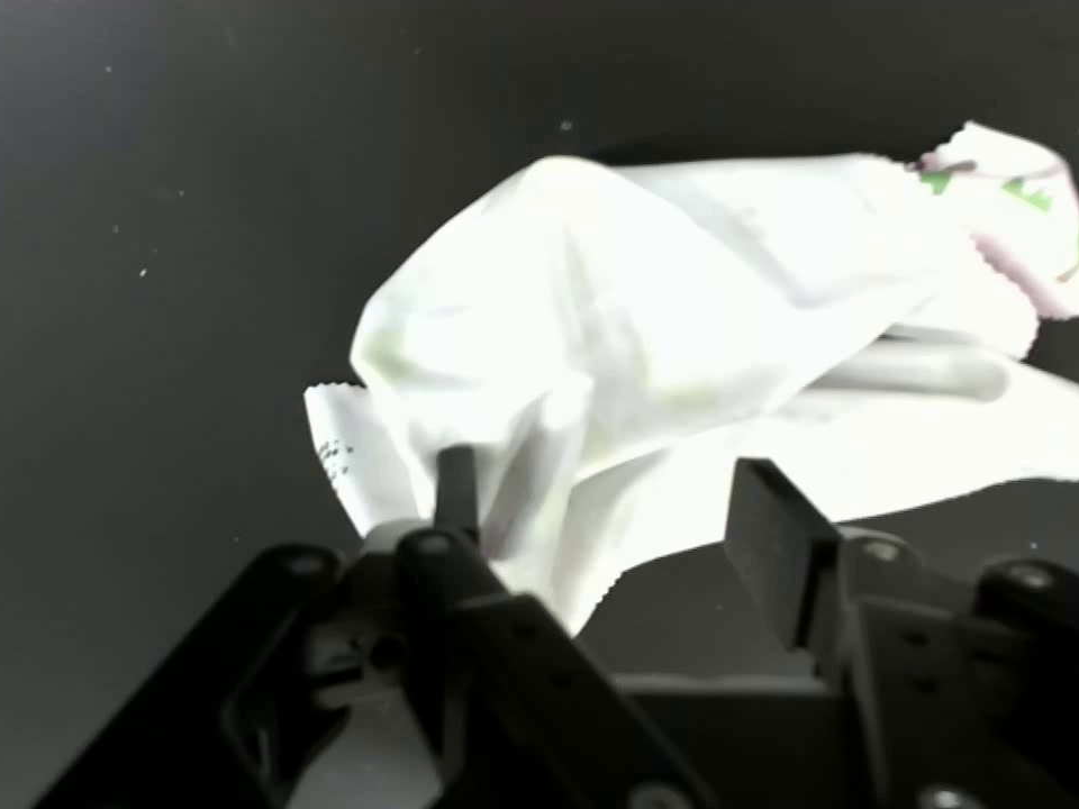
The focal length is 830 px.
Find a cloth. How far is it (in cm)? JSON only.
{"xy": [633, 291], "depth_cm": 18.0}
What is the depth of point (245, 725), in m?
0.089
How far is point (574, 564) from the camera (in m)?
0.202
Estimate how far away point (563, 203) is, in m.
0.179
